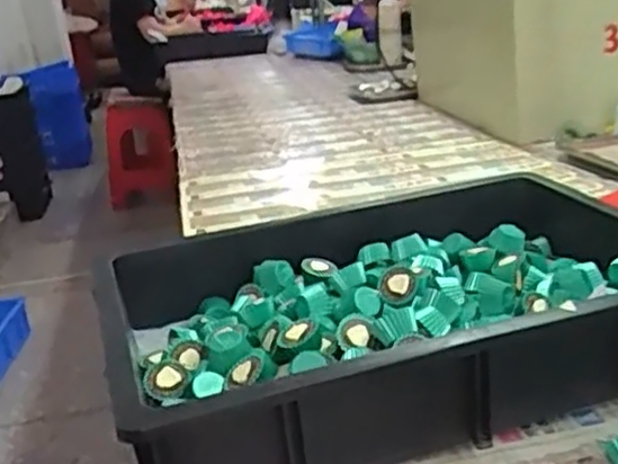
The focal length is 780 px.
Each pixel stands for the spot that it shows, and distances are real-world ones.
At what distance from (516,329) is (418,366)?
0.230 feet

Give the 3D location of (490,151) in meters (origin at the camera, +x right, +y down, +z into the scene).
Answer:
(0.332, -0.147, 1.410)

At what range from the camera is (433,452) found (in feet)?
1.727

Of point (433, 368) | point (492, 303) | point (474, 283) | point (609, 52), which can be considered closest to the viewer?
point (433, 368)

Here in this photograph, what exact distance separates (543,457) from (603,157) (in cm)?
83.0

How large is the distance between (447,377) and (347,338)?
0.094 m

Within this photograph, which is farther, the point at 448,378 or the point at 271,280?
the point at 271,280

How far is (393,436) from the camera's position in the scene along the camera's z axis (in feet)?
1.704

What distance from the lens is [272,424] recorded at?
45.4 centimetres

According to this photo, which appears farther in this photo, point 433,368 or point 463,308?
point 463,308

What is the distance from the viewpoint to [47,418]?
214.1 centimetres

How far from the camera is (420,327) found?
21.20 inches

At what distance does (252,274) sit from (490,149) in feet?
2.674

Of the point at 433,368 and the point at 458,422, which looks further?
the point at 458,422

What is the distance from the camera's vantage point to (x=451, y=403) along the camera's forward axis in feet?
1.634

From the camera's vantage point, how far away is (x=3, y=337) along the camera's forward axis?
104.48 inches

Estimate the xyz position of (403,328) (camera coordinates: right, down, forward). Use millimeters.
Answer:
(66, 67, 537)

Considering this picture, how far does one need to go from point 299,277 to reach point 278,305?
0.058m

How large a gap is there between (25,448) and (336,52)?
1630 mm

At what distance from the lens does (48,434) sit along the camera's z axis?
2043mm

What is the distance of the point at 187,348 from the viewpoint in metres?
0.585

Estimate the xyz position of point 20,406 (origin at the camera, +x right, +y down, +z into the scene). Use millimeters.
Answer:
(-802, 487, 2208)

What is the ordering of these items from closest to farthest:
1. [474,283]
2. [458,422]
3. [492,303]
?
1. [458,422]
2. [492,303]
3. [474,283]
